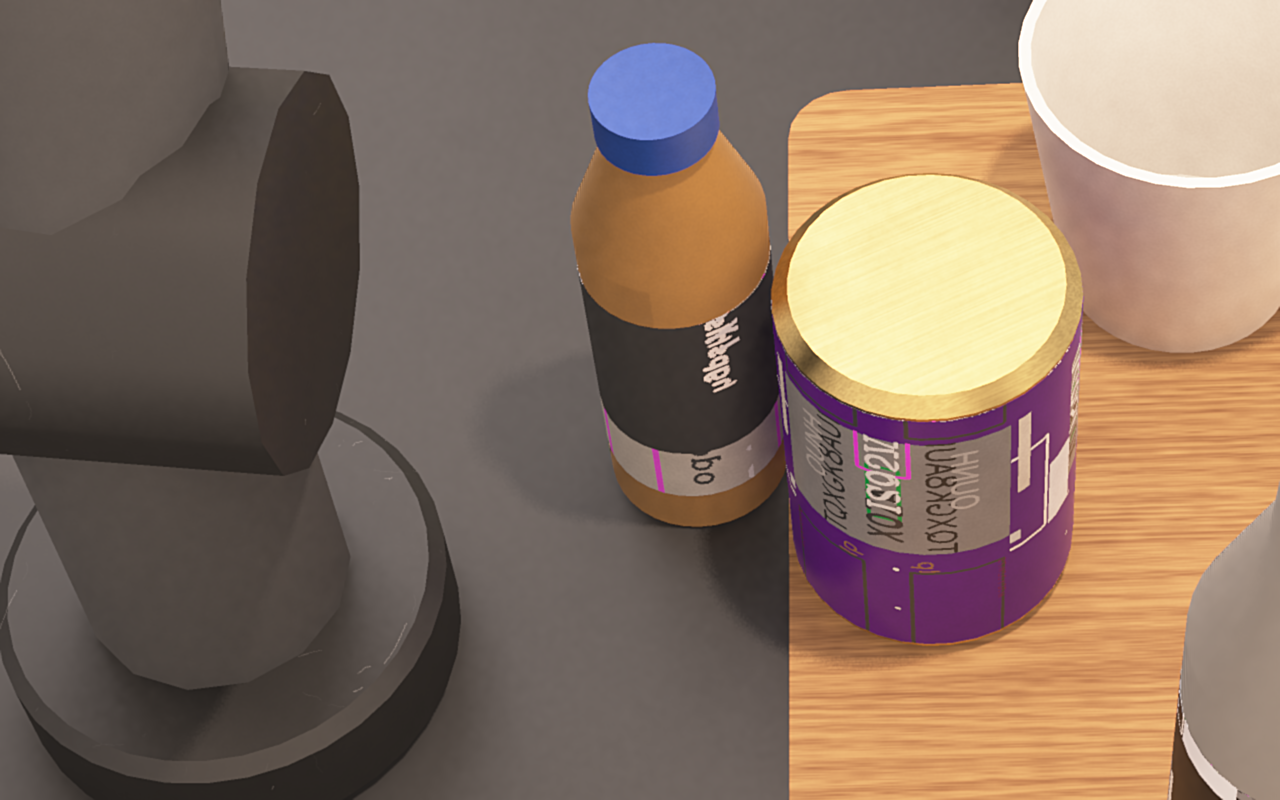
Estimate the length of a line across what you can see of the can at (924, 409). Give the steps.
Physical span ≈ 7.2 cm
Endpoints: (781, 409), (1077, 409)
Apparent span = 1077 - 781 = 296 px
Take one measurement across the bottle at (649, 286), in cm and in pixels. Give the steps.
Physical span ≈ 4.7 cm
Endpoints: (582, 294), (772, 274)
Apparent span = √((772 - 582)² + (294 - 274)²) = 191 px
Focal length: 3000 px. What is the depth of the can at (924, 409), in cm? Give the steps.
Depth = focal length · physical span / apparent span = 3000 · 7.2 / 296 = 73.0 cm
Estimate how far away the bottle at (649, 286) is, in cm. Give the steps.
Depth = focal length · physical span / apparent span = 3000 · 4.7 / 191 = 73.8 cm
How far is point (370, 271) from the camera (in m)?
0.874
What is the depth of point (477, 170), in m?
0.892
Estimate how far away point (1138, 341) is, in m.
0.829
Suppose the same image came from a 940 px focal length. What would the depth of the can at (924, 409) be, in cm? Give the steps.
Depth = focal length · physical span / apparent span = 940 · 7.2 / 296 = 22.9 cm
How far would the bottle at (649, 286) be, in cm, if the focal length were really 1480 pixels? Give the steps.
Depth = focal length · physical span / apparent span = 1480 · 4.7 / 191 = 36.4 cm
